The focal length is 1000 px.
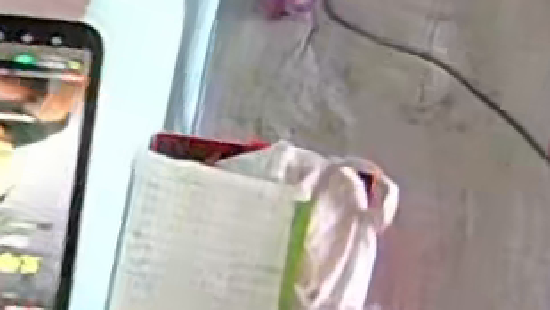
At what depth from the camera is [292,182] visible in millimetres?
852

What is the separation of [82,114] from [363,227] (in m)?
0.40

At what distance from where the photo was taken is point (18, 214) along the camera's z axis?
495 millimetres

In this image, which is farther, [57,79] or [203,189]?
[203,189]

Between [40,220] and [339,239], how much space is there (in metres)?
0.40

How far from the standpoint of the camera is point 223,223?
828 mm

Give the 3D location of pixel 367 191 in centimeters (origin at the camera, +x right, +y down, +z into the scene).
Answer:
(8.3, 3.3, 90.3)

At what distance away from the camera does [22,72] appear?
527 mm

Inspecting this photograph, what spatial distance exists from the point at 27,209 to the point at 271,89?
1.804ft

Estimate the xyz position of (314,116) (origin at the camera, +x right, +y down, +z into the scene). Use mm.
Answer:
(40, -39, 1029)

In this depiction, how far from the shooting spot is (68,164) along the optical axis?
510 millimetres

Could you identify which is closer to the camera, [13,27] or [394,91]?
[13,27]

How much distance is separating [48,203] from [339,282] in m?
0.39

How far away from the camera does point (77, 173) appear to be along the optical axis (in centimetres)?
51.1

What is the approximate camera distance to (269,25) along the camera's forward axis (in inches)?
40.85

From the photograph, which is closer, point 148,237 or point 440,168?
point 148,237

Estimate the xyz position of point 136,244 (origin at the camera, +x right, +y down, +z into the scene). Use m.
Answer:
(-0.112, 0.073, 0.813)

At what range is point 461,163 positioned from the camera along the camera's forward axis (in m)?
1.02

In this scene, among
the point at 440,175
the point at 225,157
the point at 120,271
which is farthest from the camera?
the point at 440,175

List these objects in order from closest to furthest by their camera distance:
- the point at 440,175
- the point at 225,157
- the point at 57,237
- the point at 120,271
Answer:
the point at 57,237
the point at 120,271
the point at 225,157
the point at 440,175

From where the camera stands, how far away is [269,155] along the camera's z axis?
868 millimetres

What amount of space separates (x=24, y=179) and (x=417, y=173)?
574 mm

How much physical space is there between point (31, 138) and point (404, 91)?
23.32 inches
